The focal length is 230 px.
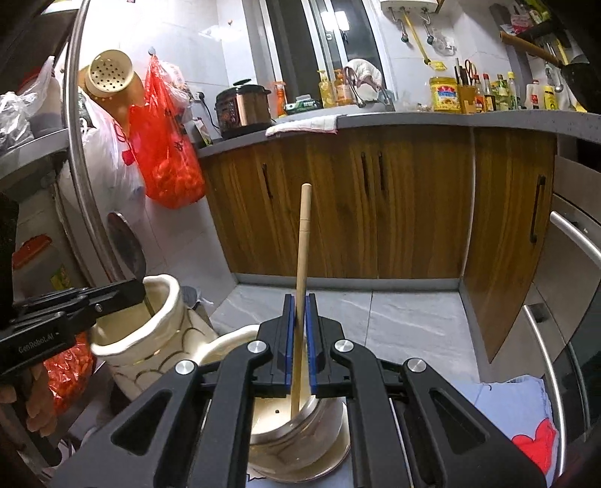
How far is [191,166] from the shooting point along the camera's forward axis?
2.615ft

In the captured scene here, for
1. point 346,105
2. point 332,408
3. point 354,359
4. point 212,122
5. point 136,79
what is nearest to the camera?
point 354,359

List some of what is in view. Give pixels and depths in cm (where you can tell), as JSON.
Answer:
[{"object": "steel-rimmed cup", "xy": [301, 439], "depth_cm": 8.6}, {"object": "wooden chopstick", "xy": [302, 259]}]

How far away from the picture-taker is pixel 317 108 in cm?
123.4

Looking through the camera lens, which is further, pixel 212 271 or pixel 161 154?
pixel 212 271

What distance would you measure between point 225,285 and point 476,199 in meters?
1.28

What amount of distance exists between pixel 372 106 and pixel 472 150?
632mm

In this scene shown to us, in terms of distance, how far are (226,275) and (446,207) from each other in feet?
3.73

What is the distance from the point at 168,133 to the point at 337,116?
2.042 feet

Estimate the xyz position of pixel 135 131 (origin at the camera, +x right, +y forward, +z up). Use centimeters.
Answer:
(-53.1, 54.7, 37.5)

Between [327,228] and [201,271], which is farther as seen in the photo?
[201,271]

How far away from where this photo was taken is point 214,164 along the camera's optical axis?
3.222ft

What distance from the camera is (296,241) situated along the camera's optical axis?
104.8 cm

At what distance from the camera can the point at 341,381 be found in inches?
2.54

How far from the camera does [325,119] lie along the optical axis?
0.73 metres

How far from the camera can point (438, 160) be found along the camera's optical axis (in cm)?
68.2

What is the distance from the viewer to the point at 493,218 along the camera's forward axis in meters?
0.53

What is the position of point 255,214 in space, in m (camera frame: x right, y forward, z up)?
(-0.195, 1.047, 0.145)
